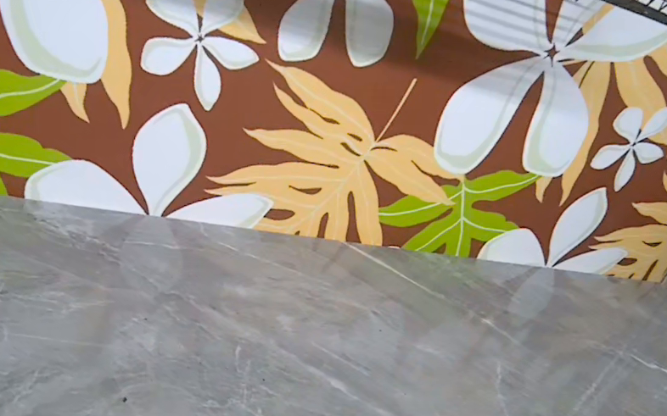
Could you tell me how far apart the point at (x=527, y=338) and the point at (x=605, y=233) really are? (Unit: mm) Close to 253 mm.
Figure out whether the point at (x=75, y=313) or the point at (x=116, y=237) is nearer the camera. The point at (x=75, y=313) is closest.
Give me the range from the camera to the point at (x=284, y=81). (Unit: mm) Maybe 532 mm.
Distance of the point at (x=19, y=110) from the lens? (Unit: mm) Roughly 466 mm from the viewpoint.
